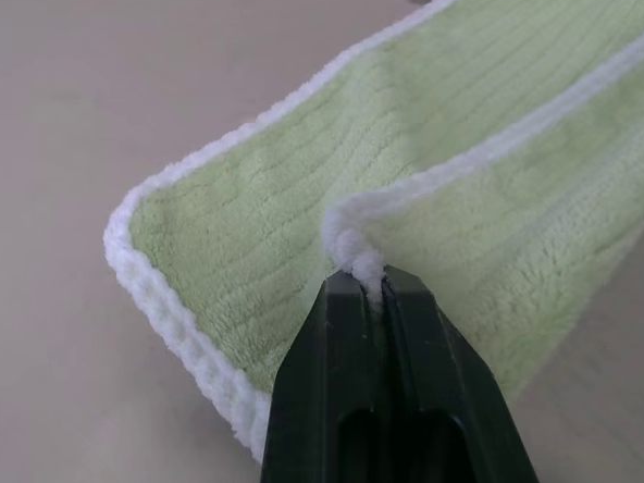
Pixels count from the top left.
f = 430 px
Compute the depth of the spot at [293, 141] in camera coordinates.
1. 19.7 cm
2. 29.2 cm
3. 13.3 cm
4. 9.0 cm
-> 3
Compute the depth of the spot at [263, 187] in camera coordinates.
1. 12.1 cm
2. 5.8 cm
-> 1
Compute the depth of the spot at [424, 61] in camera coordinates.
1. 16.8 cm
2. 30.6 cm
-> 1
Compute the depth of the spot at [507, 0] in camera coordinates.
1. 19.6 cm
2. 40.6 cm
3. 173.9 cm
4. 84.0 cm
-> 1
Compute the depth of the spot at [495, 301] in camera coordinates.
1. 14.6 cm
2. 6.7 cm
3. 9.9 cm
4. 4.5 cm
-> 3
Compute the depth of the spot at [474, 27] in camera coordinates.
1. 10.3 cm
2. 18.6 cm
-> 2
